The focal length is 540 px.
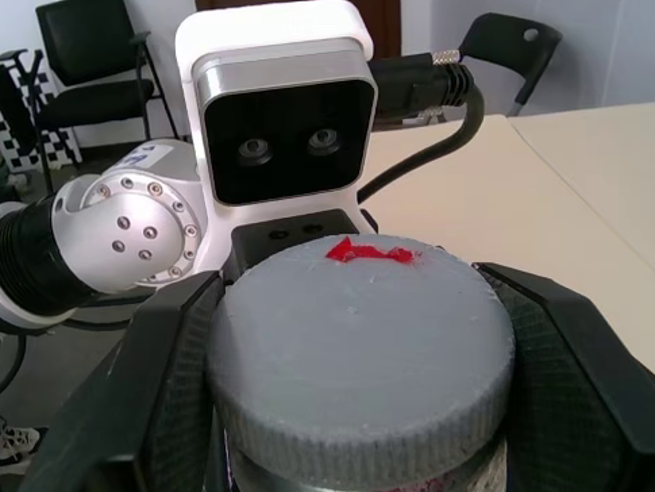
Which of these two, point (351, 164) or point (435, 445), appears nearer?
point (435, 445)

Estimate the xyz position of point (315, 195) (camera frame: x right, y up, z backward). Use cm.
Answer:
(-0.4, 1.5, -16.0)

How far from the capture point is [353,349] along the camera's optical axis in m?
0.08

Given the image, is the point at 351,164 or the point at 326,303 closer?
the point at 326,303

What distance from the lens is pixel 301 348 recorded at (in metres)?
0.08

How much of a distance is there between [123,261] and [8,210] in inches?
3.05

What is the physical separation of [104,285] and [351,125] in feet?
0.51

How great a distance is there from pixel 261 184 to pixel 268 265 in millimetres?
58

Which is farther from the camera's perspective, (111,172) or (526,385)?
(111,172)

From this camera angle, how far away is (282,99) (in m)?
0.12

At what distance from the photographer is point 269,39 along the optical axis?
0.13 meters

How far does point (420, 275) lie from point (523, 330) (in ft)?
0.06

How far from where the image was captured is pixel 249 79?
0.397 feet

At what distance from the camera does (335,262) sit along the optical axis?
3.68 inches

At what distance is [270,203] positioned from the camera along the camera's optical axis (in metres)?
0.16

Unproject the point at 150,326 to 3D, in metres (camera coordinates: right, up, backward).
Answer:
(-0.024, -0.011, -0.072)

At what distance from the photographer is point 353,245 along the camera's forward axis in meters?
0.10
